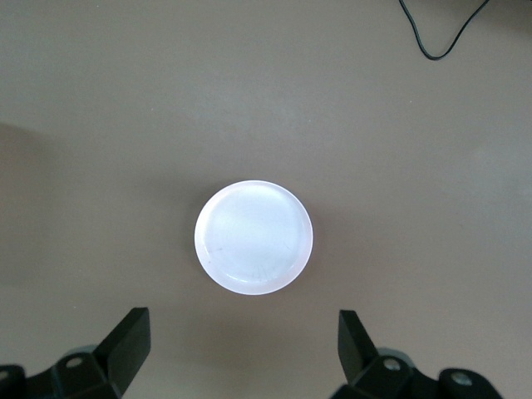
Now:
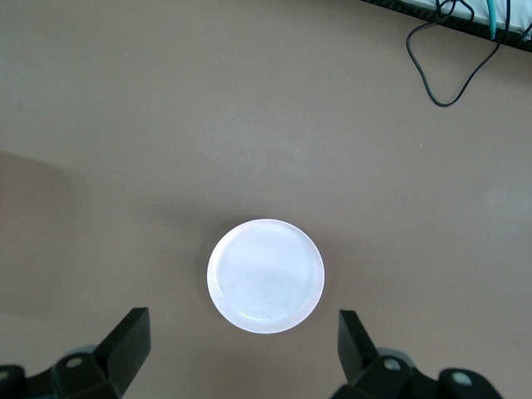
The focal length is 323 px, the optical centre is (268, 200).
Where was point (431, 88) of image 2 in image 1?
[421, 40]
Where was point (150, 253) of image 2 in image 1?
[136, 219]
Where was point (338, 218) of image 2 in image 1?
[326, 178]
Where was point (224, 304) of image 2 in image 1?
[213, 267]
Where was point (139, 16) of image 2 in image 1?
out of view
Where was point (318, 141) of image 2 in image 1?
[305, 99]
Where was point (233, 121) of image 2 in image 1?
[216, 79]
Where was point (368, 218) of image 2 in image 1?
[357, 177]
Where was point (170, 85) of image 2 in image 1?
[147, 40]
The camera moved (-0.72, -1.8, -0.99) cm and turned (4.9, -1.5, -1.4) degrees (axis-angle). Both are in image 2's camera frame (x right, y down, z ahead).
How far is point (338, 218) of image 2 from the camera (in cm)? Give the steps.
Same point in image 1: (326, 178)
Lens distortion: small
With the camera's turn undone = (326, 178) rotated by (-4.9, 1.5, 1.4) degrees = (335, 207)
Disparity in y = 207 - 218 = -11 px
Pixels from centre = 207 - 200 = 7 px
Depth = (focal length * move down - pixels from centre * move ahead) / disparity = (323 * (-1.8) - 7 * (-0.99)) / (-11) = (-581.4 - (-6.93)) / (-11) = -574.47 / (-11) = 52.2 cm
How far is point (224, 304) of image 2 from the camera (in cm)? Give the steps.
Same point in image 1: (213, 267)
Lens distortion: small
With the camera's turn undone = (213, 267) rotated by (-4.9, 1.5, 1.4) degrees = (219, 295)
Disparity in y = 295 - 304 = -9 px, too small to triangulate
Estimated depth ≈ 51.7 cm
